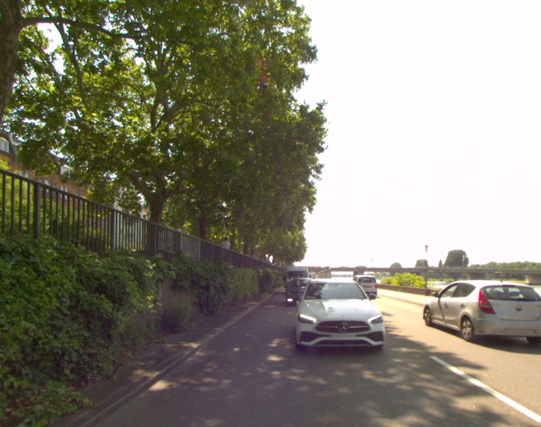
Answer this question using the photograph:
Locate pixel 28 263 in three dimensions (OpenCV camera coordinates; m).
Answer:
(-2.72, 0.60, 4.38)

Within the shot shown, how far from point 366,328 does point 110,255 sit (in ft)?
17.0

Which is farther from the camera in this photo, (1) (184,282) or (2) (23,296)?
(1) (184,282)

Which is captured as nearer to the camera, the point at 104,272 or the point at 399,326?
the point at 104,272

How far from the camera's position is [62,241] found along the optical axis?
5.75 m

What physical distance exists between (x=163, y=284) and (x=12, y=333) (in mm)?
4764

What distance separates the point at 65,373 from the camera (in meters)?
4.30

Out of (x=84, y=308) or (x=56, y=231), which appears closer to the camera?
(x=84, y=308)

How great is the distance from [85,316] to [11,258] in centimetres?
110

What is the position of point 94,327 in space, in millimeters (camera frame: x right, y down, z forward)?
(-2364, 1563, 4984)

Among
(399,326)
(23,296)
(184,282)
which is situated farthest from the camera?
(399,326)

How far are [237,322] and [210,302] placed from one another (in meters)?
1.14

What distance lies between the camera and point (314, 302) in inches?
364

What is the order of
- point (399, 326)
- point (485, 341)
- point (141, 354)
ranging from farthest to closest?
point (399, 326)
point (485, 341)
point (141, 354)

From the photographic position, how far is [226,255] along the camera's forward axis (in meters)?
17.6

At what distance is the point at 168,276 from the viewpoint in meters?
8.77

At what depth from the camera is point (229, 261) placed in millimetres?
18474

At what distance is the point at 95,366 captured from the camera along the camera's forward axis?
5119 millimetres

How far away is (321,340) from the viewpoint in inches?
256

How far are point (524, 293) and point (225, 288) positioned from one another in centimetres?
952

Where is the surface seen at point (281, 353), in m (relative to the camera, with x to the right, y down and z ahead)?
(0.26, 2.98, 7.43)

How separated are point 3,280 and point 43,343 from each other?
818mm

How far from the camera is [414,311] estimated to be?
1654 cm
